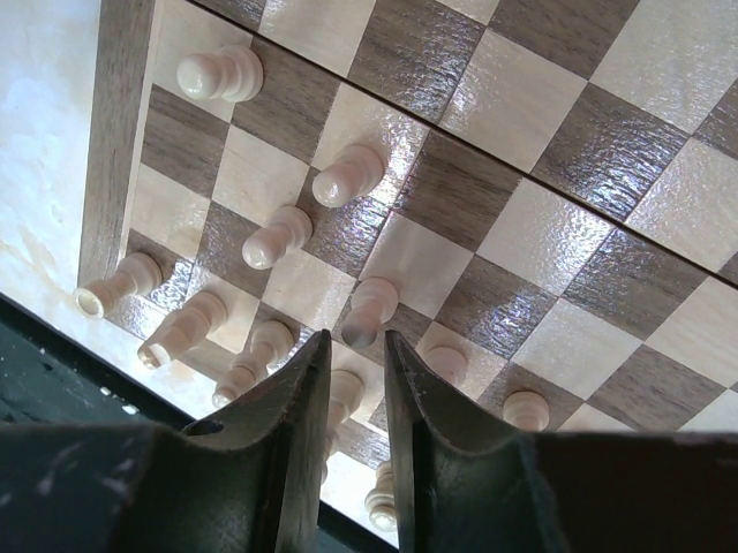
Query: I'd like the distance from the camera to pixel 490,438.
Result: Depth: 67 mm.
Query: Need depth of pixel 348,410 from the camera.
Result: Maybe 173 mm.
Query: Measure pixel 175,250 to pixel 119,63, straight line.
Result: About 68 mm.
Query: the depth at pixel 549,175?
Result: I'd estimate 131 mm.
